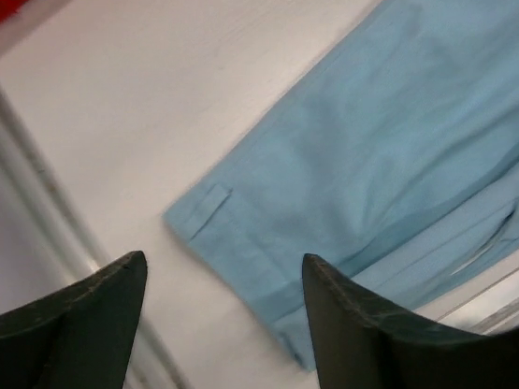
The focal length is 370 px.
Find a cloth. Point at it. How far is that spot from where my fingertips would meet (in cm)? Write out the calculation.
Where the fingertips would meet: at (222, 262), depth ≈ 14.9 cm
Cloth: at (394, 166), depth ≈ 25.5 cm
Ahead = object depth - fingertip depth = 25.5 - 14.9 = 10.6 cm
Right of the fingertips ≈ 11.6 cm
Down from the fingertips ≈ -5.5 cm
Total distance = sqrt(ahead^2 + right^2 + down^2) = sqrt(10.6^2 + 11.6^2 + (-5.5)^2) = 16.6 cm
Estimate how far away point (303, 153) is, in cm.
25.9
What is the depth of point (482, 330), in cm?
29.3
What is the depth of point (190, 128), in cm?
29.2
